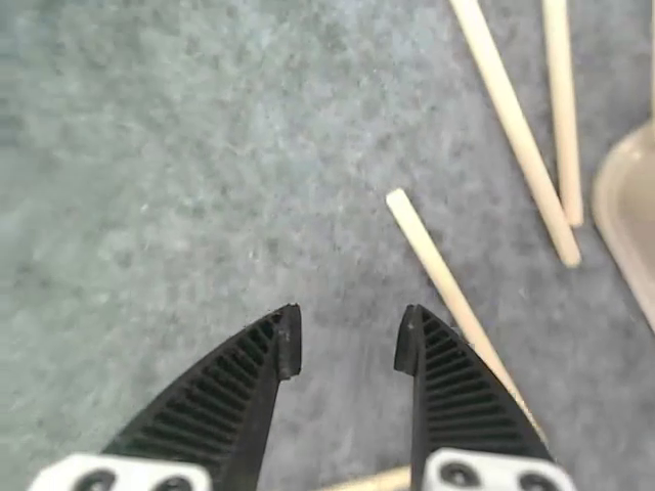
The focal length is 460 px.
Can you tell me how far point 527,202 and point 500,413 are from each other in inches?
2.74

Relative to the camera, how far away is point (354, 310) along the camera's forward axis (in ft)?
0.464

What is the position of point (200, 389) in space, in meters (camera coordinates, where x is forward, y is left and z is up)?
(0.095, 0.028, -0.029)

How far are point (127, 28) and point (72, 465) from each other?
9.9 centimetres

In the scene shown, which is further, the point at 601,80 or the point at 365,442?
the point at 365,442

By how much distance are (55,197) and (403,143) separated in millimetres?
95

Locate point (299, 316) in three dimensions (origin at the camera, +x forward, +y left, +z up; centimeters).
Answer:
(12.7, 1.1, -1.9)

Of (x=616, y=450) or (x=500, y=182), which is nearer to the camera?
(x=500, y=182)

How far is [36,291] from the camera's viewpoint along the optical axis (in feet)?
0.424

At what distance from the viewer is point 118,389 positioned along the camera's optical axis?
0.140 metres

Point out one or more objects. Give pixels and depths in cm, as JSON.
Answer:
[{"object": "pale wooden chopstick", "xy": [440, 270], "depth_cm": 13.8}]

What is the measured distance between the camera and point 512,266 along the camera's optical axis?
14.3 centimetres

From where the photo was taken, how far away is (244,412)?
91mm

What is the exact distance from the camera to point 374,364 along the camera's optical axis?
5.80 inches

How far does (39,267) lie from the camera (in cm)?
12.8

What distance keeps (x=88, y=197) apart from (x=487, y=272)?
0.382 ft

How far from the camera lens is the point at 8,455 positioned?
142mm

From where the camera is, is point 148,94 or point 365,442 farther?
point 365,442
